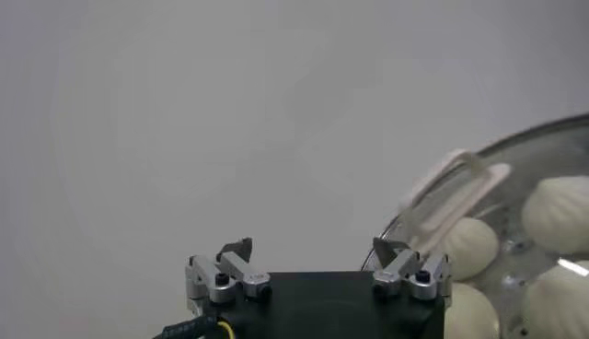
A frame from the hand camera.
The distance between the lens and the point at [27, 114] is fifty-four centimetres.
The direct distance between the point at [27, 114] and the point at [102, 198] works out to twenty centimetres.
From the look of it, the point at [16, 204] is fifty-five centimetres from the camera.
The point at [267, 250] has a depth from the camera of sixty centimetres.
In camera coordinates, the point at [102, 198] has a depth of fifty-seven centimetres.
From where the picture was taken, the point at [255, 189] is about fifty-nine centimetres away.
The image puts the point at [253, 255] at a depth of fifty-nine centimetres.
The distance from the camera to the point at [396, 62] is sixty-one centimetres.
